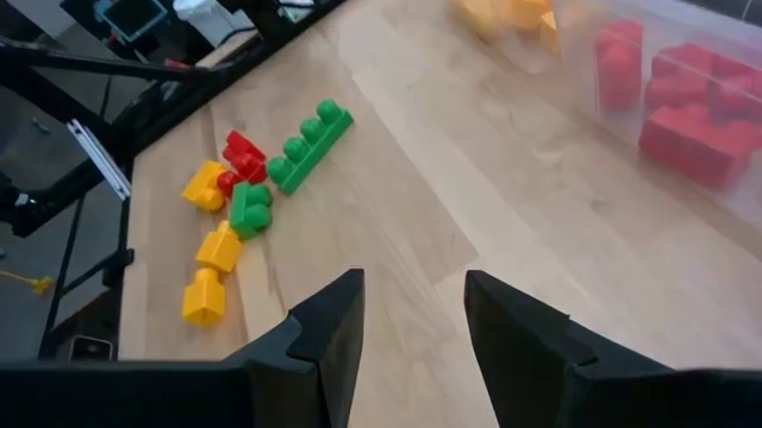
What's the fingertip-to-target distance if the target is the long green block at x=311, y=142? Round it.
Around 0.39 m
